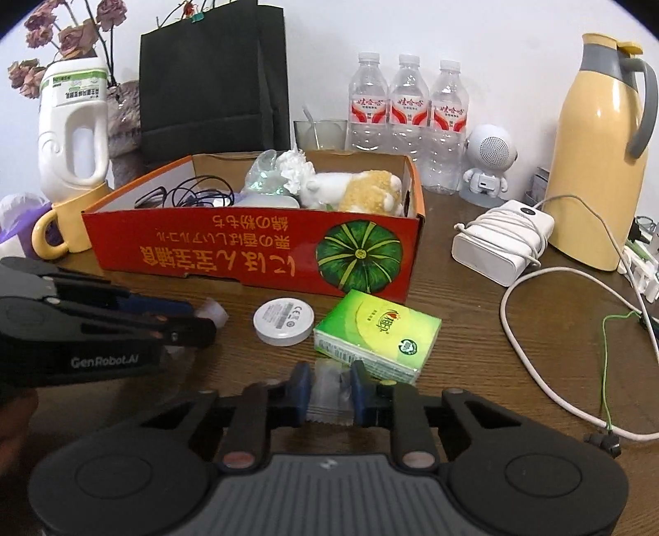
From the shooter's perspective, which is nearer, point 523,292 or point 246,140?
point 523,292

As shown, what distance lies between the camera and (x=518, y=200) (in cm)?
47.1

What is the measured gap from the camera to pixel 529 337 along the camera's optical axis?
19.5cm

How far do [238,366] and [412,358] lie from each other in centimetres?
10.3

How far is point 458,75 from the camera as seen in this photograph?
34.9 cm

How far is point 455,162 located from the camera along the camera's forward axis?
16.98 inches

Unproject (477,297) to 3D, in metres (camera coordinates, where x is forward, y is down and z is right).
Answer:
(0.235, 0.000, 0.122)

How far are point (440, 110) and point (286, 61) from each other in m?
0.27

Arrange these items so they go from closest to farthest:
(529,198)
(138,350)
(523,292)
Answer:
(138,350), (523,292), (529,198)

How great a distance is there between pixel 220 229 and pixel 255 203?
8.5cm

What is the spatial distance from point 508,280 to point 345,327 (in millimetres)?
169

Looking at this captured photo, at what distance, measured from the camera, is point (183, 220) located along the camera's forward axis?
0.701 ft

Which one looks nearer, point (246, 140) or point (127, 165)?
point (246, 140)

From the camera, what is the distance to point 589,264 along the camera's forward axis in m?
0.28

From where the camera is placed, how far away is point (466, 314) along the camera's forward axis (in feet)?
0.71

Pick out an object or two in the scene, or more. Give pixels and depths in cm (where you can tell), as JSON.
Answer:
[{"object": "clear wrapped sachet", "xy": [331, 396]}, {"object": "green tissue pack", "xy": [377, 333], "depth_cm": 16.9}]

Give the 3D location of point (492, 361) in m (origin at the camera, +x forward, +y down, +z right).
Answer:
(0.180, 0.043, 0.108)

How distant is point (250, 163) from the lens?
1.314 feet
